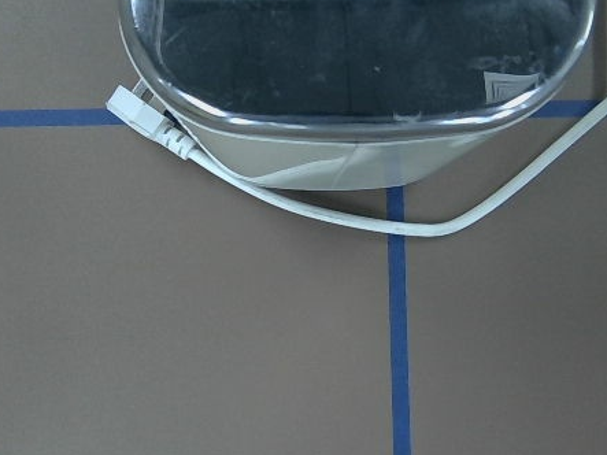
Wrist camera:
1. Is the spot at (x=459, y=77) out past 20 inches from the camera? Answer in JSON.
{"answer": false}
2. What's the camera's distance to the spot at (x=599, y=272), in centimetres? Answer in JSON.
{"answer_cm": 38.0}
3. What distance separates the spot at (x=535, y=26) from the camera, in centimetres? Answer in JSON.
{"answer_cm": 19.7}
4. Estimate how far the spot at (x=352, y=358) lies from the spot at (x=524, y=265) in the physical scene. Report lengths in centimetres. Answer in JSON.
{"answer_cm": 11.5}
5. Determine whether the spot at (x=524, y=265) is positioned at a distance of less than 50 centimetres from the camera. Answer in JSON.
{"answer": true}
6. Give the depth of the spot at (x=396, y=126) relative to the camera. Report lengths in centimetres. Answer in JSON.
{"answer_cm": 19.8}
